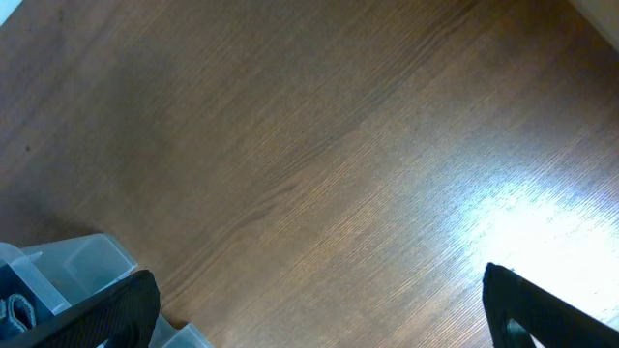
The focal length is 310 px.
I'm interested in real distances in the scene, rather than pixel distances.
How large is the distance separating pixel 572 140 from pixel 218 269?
18.07 inches

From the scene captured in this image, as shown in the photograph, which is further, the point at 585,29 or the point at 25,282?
the point at 585,29

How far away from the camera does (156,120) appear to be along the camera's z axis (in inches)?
16.00

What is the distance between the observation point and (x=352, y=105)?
0.38 m

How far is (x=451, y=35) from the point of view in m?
0.37

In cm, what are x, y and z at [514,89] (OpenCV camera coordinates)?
(24.5, -9.9, 36.7)

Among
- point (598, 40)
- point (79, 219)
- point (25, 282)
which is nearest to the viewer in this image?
point (25, 282)

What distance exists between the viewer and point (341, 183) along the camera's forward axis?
0.39 meters

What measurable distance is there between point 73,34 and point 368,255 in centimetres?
48.3

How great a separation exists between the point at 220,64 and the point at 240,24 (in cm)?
5.5

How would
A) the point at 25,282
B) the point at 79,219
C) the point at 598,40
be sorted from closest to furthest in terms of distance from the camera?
the point at 25,282
the point at 598,40
the point at 79,219

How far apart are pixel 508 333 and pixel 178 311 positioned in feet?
1.40

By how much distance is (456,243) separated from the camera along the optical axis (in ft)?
1.25

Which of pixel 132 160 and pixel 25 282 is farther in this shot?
pixel 132 160

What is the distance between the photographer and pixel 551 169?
0.37 m

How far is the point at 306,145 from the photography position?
39.1cm

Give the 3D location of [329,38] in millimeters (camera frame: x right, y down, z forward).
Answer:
(28, -165, 383)

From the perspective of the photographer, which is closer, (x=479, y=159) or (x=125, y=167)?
(x=479, y=159)

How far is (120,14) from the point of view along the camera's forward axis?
40.5 centimetres

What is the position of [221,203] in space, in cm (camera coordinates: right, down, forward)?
(-11.0, 3.9, 40.4)

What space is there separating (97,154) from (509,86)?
20.75 inches

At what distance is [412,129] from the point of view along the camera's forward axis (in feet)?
1.24

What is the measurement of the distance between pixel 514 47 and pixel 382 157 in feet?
0.65
